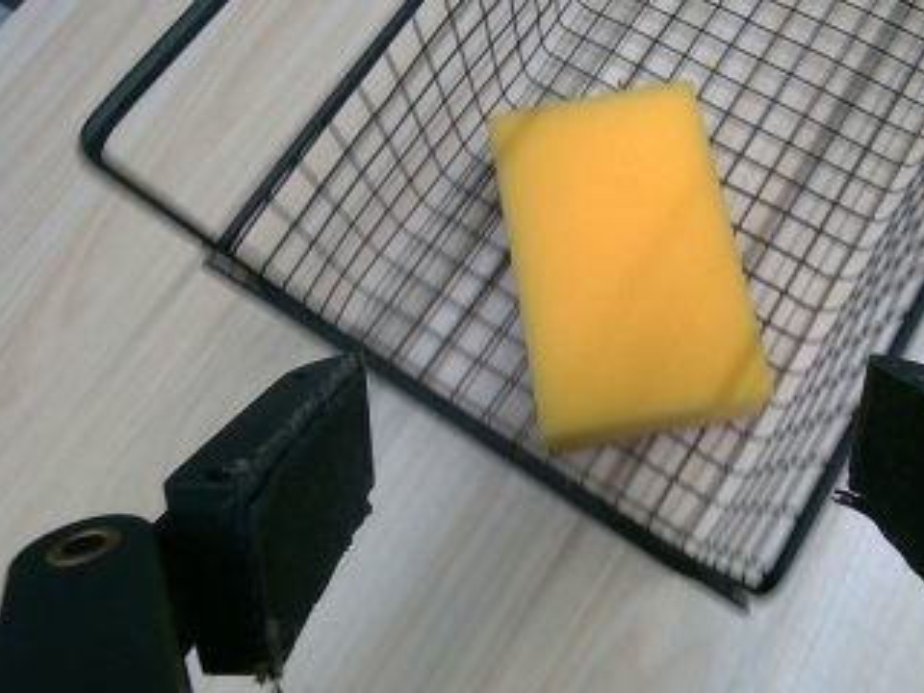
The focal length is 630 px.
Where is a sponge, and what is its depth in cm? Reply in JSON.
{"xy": [625, 261], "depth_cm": 18.5}
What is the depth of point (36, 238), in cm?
23.7
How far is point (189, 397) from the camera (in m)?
0.220
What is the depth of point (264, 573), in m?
0.064
